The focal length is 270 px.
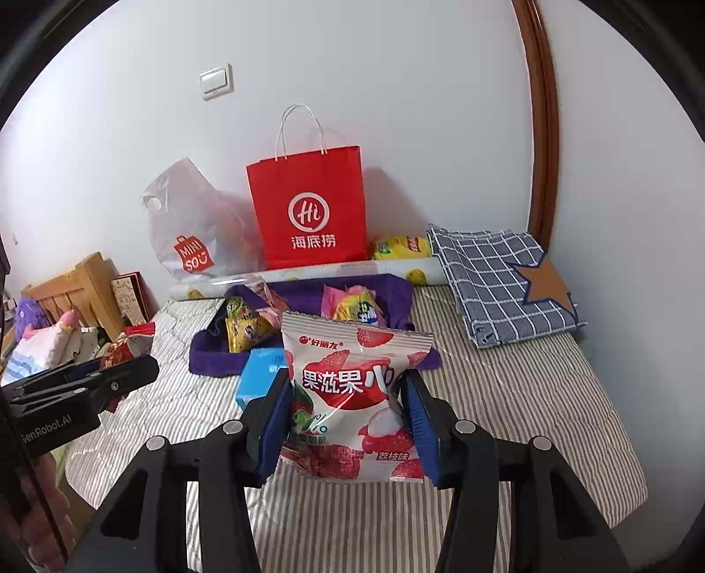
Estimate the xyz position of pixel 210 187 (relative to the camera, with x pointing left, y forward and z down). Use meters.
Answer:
(0.305, 0.503, -0.265)

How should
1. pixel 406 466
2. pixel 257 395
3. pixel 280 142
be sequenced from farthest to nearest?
pixel 280 142, pixel 257 395, pixel 406 466

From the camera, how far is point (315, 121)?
514mm

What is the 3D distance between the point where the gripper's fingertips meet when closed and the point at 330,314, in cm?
28.3

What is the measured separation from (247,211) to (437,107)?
542 millimetres

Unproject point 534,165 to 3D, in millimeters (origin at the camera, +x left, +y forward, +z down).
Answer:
(-485, 511, -369)

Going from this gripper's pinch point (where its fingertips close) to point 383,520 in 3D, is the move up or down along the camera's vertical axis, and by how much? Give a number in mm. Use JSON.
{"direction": "down", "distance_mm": 178}

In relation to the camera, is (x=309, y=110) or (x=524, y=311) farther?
(x=309, y=110)

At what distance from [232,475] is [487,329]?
407 millimetres

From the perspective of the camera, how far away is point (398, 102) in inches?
18.85

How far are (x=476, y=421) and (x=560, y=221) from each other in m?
0.563

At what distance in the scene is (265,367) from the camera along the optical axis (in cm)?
31.9

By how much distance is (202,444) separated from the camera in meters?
0.064

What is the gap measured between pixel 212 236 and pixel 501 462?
59.8 centimetres

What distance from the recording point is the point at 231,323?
1.401 ft

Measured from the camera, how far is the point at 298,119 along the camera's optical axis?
1.676 ft

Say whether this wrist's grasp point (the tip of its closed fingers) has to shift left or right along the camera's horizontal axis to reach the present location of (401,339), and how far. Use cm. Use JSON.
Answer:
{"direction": "right", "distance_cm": 2.2}

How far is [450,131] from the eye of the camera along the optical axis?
50.7 centimetres

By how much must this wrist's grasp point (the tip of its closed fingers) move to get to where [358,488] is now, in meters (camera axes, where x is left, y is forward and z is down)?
(-0.009, 0.111, 0.156)

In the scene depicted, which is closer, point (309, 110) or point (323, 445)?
point (323, 445)

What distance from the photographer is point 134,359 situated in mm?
127

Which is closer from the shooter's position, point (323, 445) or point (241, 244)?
point (323, 445)

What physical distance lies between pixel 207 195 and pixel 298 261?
0.254m

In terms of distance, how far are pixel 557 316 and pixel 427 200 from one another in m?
0.405

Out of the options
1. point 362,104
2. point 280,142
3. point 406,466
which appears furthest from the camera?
point 280,142

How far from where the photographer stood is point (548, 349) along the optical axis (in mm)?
365

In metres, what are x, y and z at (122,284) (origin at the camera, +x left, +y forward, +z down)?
(0.824, 0.734, -0.082)
